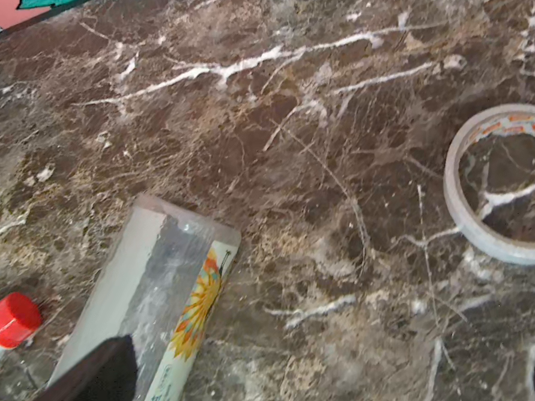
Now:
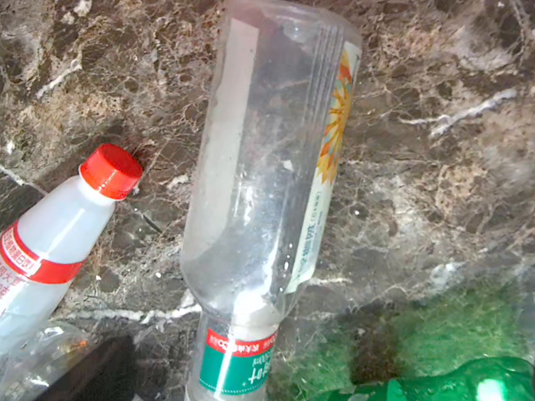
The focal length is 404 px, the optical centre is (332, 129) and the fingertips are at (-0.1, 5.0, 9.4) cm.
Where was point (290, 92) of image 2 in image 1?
[180, 271]
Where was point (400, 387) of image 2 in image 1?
out of view
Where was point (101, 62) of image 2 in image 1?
[42, 220]
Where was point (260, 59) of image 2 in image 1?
[164, 239]
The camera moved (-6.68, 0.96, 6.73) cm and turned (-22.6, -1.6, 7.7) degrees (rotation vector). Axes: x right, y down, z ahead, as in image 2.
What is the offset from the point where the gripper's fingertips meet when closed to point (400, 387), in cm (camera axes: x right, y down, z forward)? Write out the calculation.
Match in image 1: out of view, so can't triangulate
Depth ≈ 19.8 cm
Right of the camera ≈ 3.4 cm
Down from the camera ≈ 11.8 cm
Offset = (right, down, depth) - fingertips = (3.4, 11.8, 19.8) - (-0.1, 5.0, 9.4) = (3.5, 6.8, 10.4) cm
Between the fingers? no
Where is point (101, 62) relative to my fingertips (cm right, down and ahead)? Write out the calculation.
Match in image 1: (42, 220)
Lens distortion: small, but non-square pixels can throw off triangulation
Depth ≈ 27.1 cm
Right of the camera ≈ -15.5 cm
Down from the camera ≈ -4.2 cm
Offset = (right, down, depth) - fingertips = (-15.5, -4.2, 27.1) - (-0.1, 5.0, 9.4) = (-15.4, -9.2, 17.7) cm
Between the fingers? no
